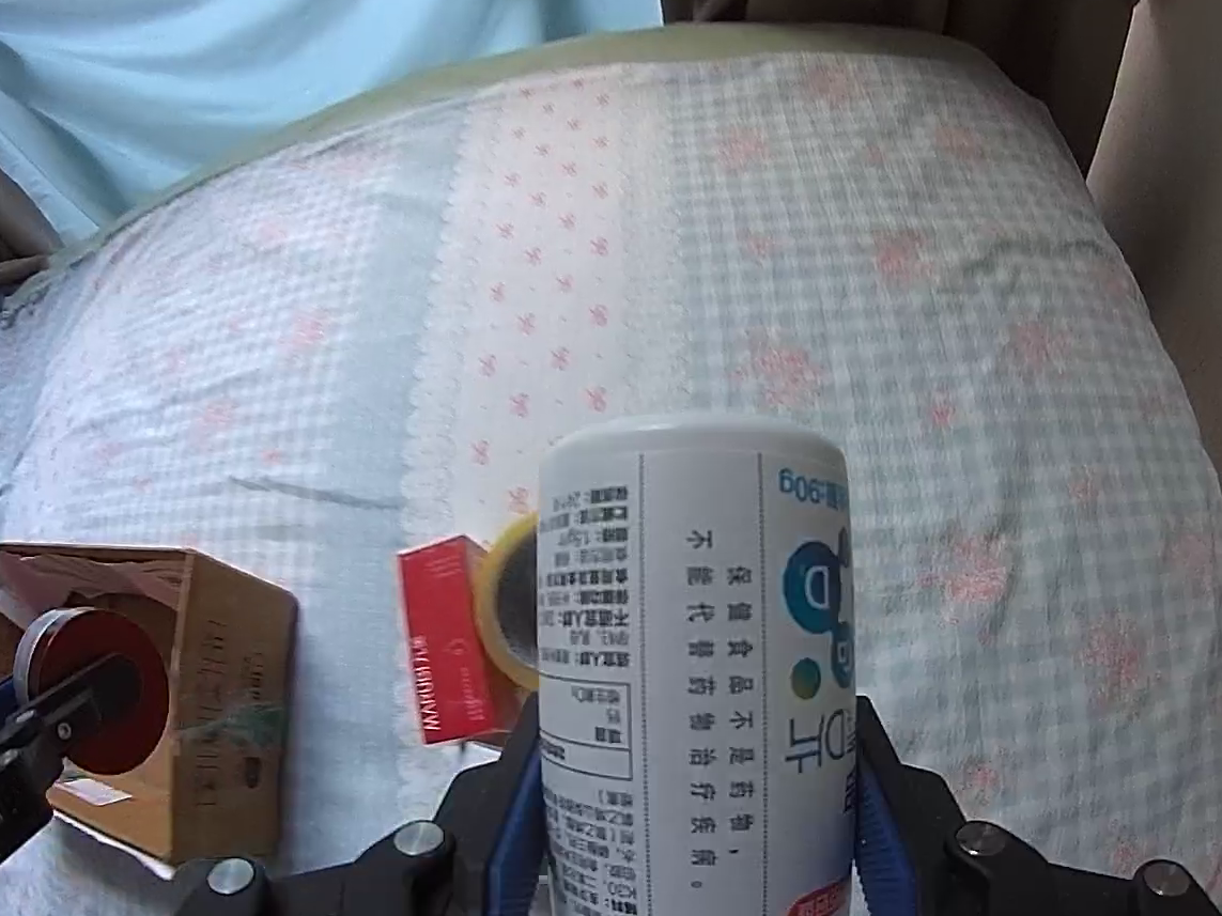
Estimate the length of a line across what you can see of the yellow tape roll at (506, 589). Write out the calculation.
Actual size ≈ 7.3 cm
Edges: (505, 528), (506, 676)
Apparent size = sqrt((506 - 505)^2 + (676 - 528)^2) = 148 px
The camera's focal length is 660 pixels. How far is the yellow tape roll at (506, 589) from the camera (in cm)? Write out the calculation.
Depth = focal length * actual size / apparent size = 660 * 7.3 / 148 = 32.6 cm
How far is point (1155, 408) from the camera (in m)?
0.344
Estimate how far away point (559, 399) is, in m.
0.375
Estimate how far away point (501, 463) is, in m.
0.367
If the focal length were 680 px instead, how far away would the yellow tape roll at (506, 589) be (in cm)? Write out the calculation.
Depth = focal length * actual size / apparent size = 680 * 7.3 / 148 = 33.5 cm
